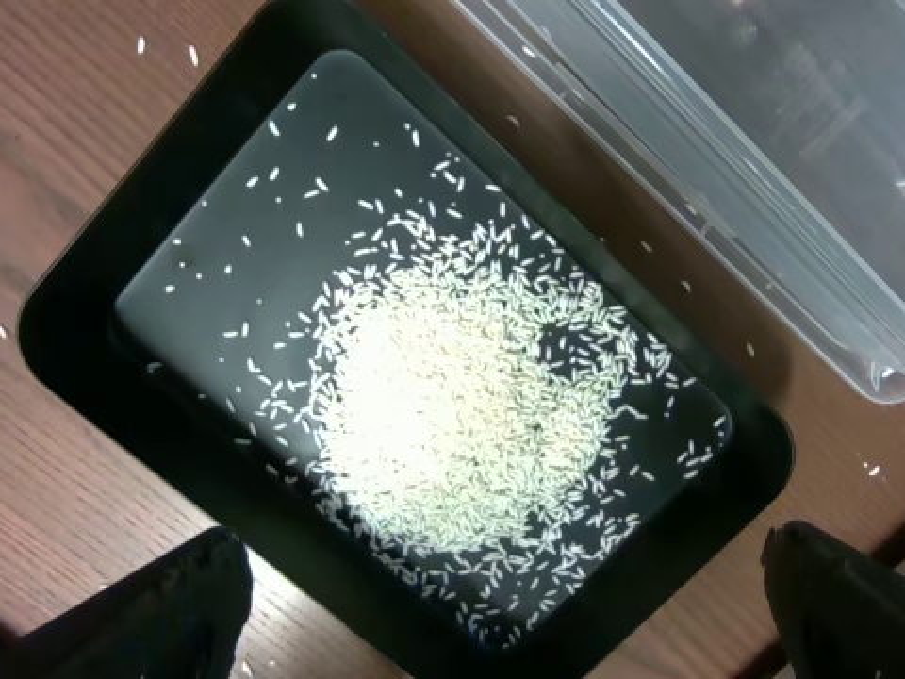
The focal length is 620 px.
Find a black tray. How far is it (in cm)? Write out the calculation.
Location: (72, 340)
Opposite edges: (147, 153), (680, 586)
Span in pixels = √((680 - 147)² + (586 - 153)²) = 687 px
Physical span ≈ 27.8 cm
Distance = focal length × physical span / span in pixels = 620 × 27.8 / 687 = 25.1 cm
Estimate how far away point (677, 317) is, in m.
0.272
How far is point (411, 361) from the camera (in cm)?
27.5
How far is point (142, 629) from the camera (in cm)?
6.9
